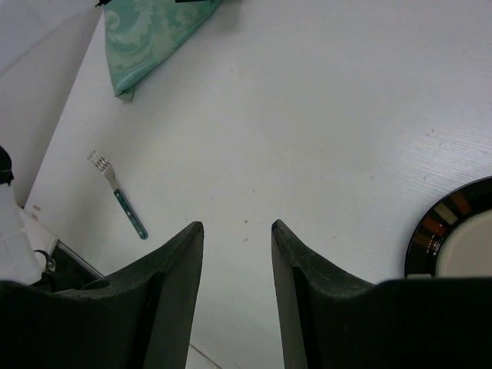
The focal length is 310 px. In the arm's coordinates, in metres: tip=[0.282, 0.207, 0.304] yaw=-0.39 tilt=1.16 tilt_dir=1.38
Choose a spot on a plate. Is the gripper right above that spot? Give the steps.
Plate: pixel (450, 245)
Where the gripper would land: (334, 247)
Offset right in the image: about 0.125 m
Offset up in the image: about -0.003 m
Image right, in the arm's axes = (cos(yaw), sin(yaw)) = (cos(-0.39), sin(-0.39)) = (0.925, -0.380)
Image up, in the arm's axes = (-sin(yaw), cos(yaw)) = (0.380, 0.925)
Move = offset right * image right + offset up * image up = 0.125 * (0.925, -0.380) + (-0.003) * (0.380, 0.925) = (0.114, -0.050) m
New position = tip + move = (0.282, 0.207) + (0.114, -0.050) = (0.396, 0.157) m
Distance to move = sqrt(0.114^2 + (-0.050)^2) = 0.124 m
Lined up (within 0.02 m)? 0.124 >= 0.02, so no
